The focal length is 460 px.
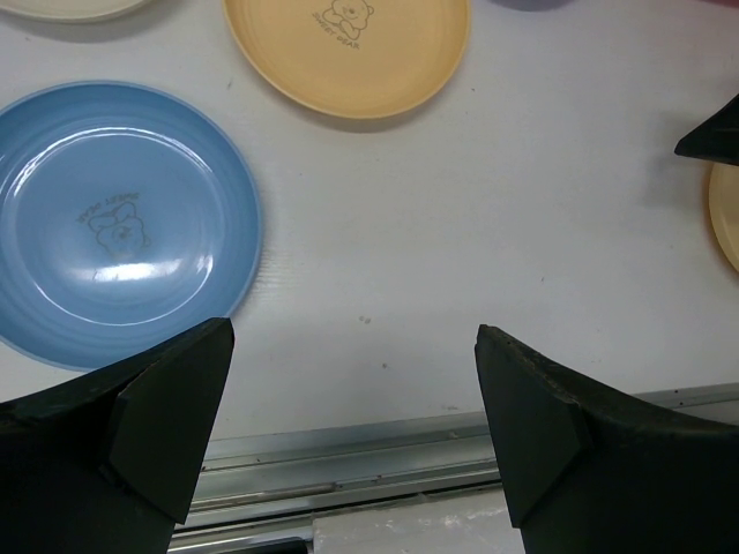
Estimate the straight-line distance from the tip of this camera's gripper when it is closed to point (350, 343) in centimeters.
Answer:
21.2

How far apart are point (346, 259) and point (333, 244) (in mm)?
16

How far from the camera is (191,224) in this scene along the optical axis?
0.331 metres

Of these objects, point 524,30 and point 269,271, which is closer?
point 269,271

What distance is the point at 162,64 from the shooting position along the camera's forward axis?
0.338m

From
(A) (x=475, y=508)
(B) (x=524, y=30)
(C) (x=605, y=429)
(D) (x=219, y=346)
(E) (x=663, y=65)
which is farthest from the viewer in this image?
(E) (x=663, y=65)

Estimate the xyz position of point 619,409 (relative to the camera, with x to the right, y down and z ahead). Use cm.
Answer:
(4.3, 2.2, 7.7)

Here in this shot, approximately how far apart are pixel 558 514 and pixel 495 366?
0.152 feet

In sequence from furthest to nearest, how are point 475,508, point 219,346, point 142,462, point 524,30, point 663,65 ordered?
point 663,65 > point 524,30 > point 475,508 > point 219,346 > point 142,462

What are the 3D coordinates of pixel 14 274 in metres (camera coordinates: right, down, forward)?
(-0.238, -0.005, 0.300)

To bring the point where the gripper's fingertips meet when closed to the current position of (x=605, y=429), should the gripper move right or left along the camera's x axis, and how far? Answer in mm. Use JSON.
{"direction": "right", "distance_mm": 42}

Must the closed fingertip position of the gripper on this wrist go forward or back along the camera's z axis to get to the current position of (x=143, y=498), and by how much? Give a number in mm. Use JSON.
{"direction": "back", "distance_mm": 55}

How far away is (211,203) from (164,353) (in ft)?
0.810

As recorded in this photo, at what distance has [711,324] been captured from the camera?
17.28 inches

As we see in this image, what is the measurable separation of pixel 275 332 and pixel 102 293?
0.404ft

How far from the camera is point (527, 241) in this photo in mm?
398

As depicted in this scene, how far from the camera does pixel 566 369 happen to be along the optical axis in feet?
0.334

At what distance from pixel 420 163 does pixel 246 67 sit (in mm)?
158

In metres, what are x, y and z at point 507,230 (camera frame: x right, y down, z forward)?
(0.120, -0.045, 0.395)

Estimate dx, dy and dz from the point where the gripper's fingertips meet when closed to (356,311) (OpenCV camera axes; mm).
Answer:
(-4, 7, 212)

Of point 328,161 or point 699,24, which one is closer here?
point 328,161

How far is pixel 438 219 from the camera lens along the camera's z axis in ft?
1.249

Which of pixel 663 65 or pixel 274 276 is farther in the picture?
pixel 663 65

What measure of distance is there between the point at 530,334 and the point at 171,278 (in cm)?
29.5

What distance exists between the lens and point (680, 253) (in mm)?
435

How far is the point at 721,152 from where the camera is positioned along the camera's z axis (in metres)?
0.349

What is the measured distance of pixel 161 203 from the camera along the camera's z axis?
328mm
